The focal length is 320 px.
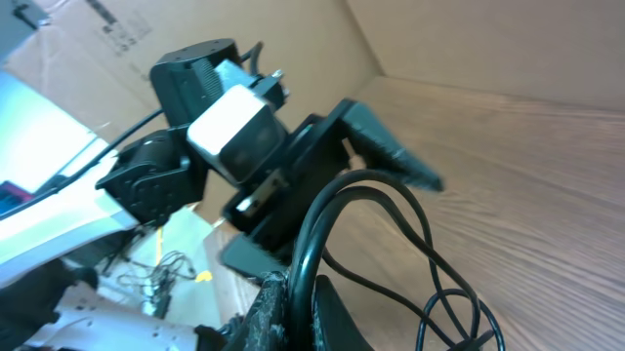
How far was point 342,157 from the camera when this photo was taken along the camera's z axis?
24.4 centimetres

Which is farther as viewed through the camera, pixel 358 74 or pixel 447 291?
pixel 358 74

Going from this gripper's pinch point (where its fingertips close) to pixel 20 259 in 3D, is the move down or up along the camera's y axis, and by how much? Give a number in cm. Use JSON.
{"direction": "down", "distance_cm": 4.9}

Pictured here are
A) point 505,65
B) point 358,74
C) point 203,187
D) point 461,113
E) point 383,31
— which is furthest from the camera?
point 358,74

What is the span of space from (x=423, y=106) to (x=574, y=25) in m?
0.370

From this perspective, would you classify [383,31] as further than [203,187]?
Yes

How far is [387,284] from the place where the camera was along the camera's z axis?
547mm

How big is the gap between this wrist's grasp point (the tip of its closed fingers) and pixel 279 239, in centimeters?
14.1

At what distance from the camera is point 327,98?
1.073 m

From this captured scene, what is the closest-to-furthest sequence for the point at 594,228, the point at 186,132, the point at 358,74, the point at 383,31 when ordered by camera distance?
1. the point at 186,132
2. the point at 594,228
3. the point at 383,31
4. the point at 358,74

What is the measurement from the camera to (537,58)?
0.554 metres

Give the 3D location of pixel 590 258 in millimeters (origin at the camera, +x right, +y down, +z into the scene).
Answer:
(359, 109, 402)

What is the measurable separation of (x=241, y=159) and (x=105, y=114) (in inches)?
33.24

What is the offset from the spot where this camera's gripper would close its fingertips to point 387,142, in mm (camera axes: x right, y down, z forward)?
(50, -55, 109)

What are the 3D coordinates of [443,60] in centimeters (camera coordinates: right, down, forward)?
(32.4, -27.3, 76.4)

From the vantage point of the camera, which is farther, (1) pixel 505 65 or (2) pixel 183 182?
(1) pixel 505 65

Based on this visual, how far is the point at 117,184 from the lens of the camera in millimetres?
268

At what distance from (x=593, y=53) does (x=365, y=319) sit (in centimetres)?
54.5

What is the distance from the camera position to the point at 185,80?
0.240 meters

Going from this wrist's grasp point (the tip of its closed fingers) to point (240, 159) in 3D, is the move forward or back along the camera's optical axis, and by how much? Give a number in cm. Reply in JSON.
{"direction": "forward", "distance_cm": 8.4}

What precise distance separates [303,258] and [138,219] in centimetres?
25.6

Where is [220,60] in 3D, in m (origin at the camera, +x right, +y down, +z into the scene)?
(-0.068, -0.086, 0.241)

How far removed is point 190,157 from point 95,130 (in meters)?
0.749

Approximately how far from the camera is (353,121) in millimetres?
214

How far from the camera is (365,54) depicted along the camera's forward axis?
1.062 meters

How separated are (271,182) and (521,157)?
525mm

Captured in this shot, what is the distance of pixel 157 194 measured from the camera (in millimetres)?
272
